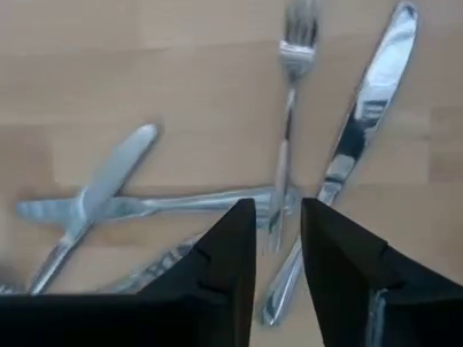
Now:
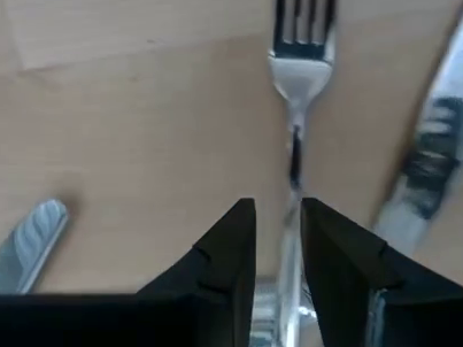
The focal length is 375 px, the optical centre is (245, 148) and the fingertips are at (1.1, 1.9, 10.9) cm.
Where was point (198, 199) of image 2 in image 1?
[232, 132]
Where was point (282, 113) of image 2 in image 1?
[284, 83]
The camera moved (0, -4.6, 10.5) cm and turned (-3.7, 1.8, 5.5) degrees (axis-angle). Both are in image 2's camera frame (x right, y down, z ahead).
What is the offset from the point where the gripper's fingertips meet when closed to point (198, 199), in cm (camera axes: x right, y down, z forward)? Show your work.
Same point in image 1: (232, 132)
Lens distortion: small
Without the rotation = (232, 132) rotated by (3.7, -1.8, -5.5) degrees = (217, 110)
Shift in y = 110 − 199 = -89 px
Pixels from centre = 110 − 148 = -38 px
Depth = (focal length × move down − pixels from centre × move ahead) ÷ shift = (375 × (-4.6) − (-38) × 10.5) ÷ (-89) = (-1725 − (-399)) ÷ (-89) = -1326 ÷ (-89) = 14.9 cm
Right of the camera = (x − centre x) × depth ÷ focal length = (198 − 245) × 14.9 ÷ 375 = -1.9 cm
Down from the camera = (y − centre y) × depth ÷ focal length = (199 − 148) × 14.9 ÷ 375 = 2.0 cm
From the fingertips = (right, down, depth) − fingertips = (-1.9, 2.0, 14.9) − (1.1, 1.9, 10.9) = (-3.0, 0.1, 4.0) cm
Between the fingers? no
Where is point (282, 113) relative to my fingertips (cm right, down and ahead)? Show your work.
Same point in image 1: (284, 83)
Lens distortion: small
Without the rotation = (284, 83) rotated by (3.7, -1.8, -5.5) degrees = (265, 55)
Shift in y = 55 − 113 = -58 px
Pixels from centre = 55 − 148 = -93 px
Depth = (focal length × move down − pixels from centre × move ahead) ÷ shift = (375 × (-4.6) − (-93) × 10.5) ÷ (-58) = (-1725 − (-976.5)) ÷ (-58) = -748.5 ÷ (-58) = 12.9 cm
Right of the camera = (x − centre x) × depth ÷ focal length = (282 − 245) × 12.9 ÷ 375 = 1.3 cm
Down from the camera = (y − centre y) × depth ÷ focal length = (113 − 148) × 12.9 ÷ 375 = -1.2 cm
From the fingertips = (right, down, depth) − fingertips = (1.3, -1.2, 12.9) − (1.1, 1.9, 10.9) = (0.2, -3.1, 2.0) cm
Between the fingers? no
